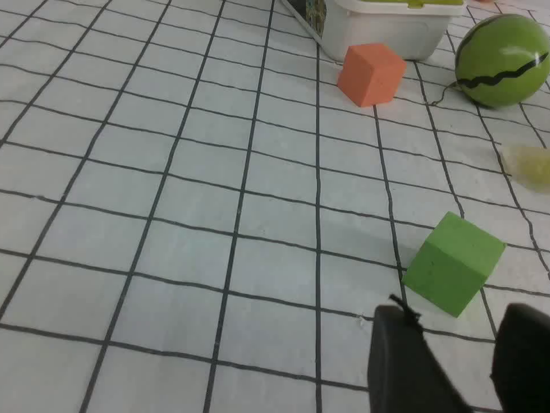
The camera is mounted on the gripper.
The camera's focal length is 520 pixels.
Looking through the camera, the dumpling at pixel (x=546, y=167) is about 40.3cm away.
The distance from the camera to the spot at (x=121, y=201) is 28.1cm.
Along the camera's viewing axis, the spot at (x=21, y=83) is 34.0cm out.
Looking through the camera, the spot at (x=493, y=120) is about 45.2cm away.
